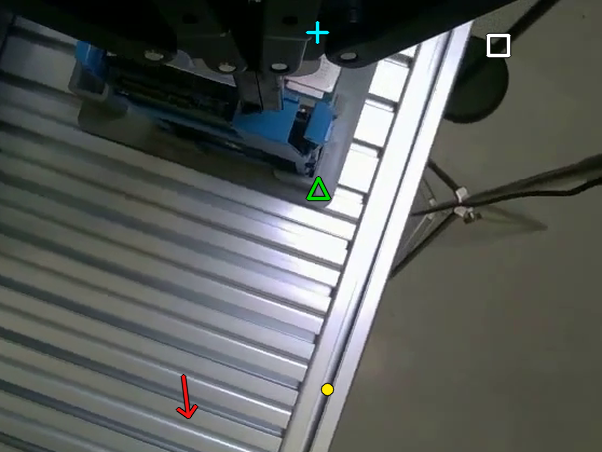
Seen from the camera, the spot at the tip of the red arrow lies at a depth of 34.3cm.
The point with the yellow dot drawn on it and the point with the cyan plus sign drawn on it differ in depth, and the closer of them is the point with the cyan plus sign drawn on it.
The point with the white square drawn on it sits 113.7cm from the camera.
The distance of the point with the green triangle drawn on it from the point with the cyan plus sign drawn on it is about 22.9cm.
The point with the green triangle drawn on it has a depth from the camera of 33.7cm.
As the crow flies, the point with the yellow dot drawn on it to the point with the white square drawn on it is 112.5cm.
